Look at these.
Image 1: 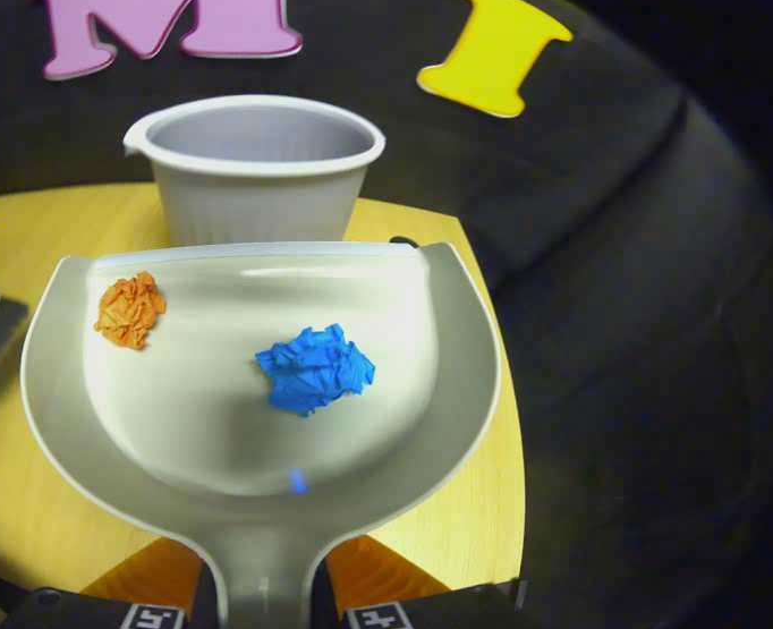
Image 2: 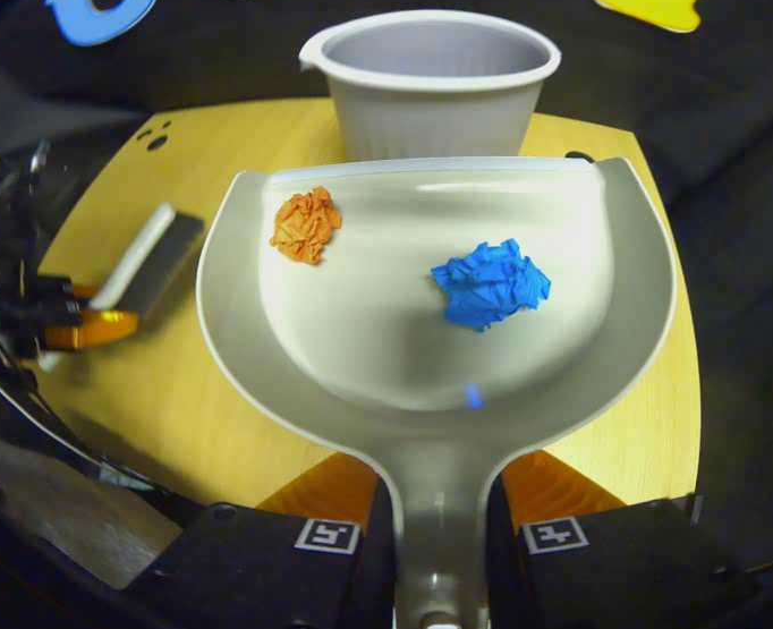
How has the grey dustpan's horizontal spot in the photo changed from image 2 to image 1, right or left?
left
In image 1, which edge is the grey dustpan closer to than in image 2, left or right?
left
